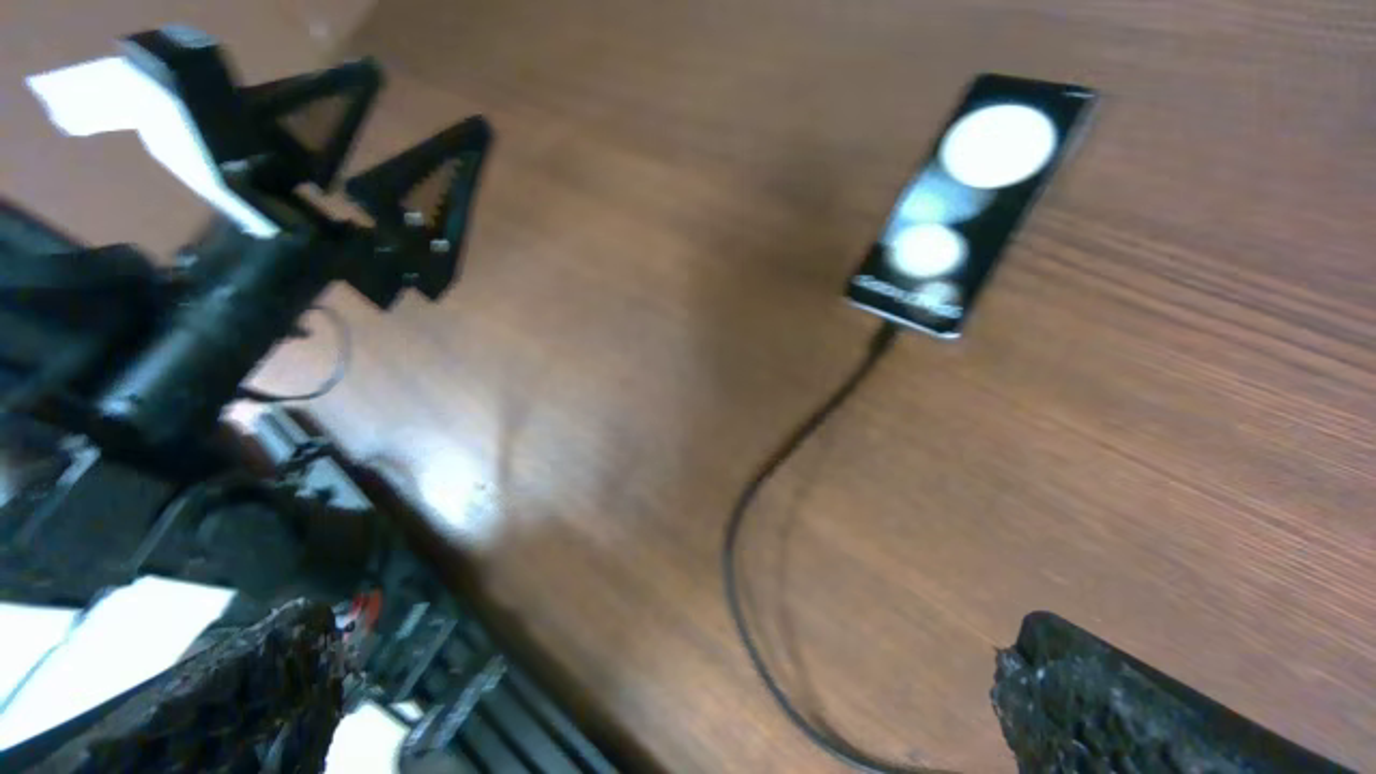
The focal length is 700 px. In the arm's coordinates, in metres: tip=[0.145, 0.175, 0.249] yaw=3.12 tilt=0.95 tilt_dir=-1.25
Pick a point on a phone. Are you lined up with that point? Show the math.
Phone: pixel (1011, 132)
Spot straight below the gripper: (931, 694)
Gap right in the picture ≈ 0.085 m
Gap up in the picture ≈ 0.295 m
Picture right, in the arm's axes = (cos(yaw), sin(yaw)) = (cos(3.12), sin(3.12)) = (-1.000, 0.022)
Picture up, in the arm's axes = (-sin(yaw), cos(yaw)) = (-0.022, -1.000)
Move = gap right × picture right + gap up × picture up = 0.085 × (-1.000, 0.022) + 0.295 × (-0.022, -1.000) = (-0.091, -0.293) m
New position = tip + move = (0.145, 0.175) + (-0.091, -0.293) = (0.054, -0.118) m
Length of the move = √((-0.091)² + (-0.293)²) = 0.307 m
Lined up (within 0.02 m)? 0.307 ≥ 0.02, so no
